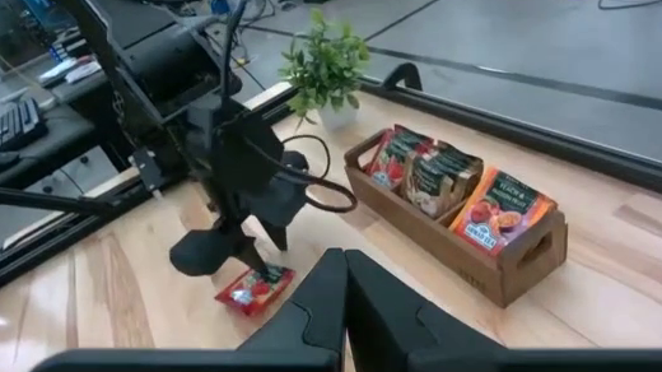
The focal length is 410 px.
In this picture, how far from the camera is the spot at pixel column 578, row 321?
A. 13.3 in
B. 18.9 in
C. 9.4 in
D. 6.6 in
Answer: A
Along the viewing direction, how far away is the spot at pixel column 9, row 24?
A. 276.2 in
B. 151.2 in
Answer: B
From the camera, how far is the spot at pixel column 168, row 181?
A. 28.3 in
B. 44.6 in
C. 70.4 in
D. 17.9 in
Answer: A
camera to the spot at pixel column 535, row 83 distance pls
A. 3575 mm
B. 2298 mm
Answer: B
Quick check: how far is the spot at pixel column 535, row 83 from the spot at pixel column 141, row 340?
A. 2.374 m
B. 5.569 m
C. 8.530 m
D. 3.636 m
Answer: A
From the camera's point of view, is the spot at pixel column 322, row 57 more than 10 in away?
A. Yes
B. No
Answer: A
